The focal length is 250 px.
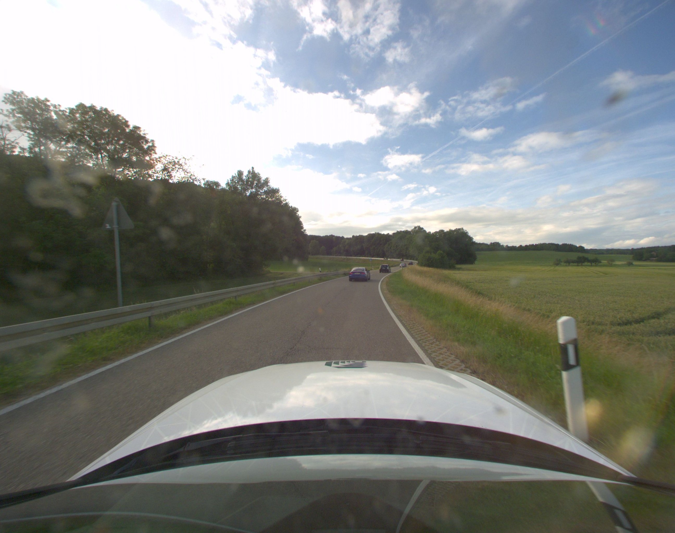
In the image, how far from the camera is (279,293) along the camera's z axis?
13.4 meters

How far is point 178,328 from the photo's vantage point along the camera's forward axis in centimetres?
592

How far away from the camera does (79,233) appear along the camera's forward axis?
107 ft

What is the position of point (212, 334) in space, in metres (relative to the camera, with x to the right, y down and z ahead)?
(-2.88, 1.51, 5.60)

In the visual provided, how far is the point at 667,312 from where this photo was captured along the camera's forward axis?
1852 cm

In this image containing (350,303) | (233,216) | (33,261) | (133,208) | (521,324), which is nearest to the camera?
(521,324)

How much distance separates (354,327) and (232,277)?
41.0m

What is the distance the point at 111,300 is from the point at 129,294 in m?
2.42

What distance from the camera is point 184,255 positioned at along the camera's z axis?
38.0m

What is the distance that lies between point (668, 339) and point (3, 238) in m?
51.3

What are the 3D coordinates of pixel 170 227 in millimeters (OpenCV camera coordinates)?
(-26687, -5834, 39356)

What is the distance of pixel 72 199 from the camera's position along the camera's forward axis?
3240 cm

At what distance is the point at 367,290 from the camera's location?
16.0 metres

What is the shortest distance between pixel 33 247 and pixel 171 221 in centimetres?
1280

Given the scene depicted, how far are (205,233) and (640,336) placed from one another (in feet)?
151

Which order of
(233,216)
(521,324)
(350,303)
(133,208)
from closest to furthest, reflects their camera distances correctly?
(521,324) < (350,303) < (133,208) < (233,216)

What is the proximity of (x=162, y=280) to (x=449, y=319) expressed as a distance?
3988 cm

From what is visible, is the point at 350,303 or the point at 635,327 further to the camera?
the point at 635,327

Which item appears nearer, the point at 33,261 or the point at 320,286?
the point at 320,286

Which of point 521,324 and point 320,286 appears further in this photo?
point 320,286

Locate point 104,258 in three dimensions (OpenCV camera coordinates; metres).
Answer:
(-26.52, -0.69, 28.17)

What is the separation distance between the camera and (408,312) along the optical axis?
27.1 ft

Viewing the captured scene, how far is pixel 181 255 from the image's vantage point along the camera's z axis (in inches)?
1361
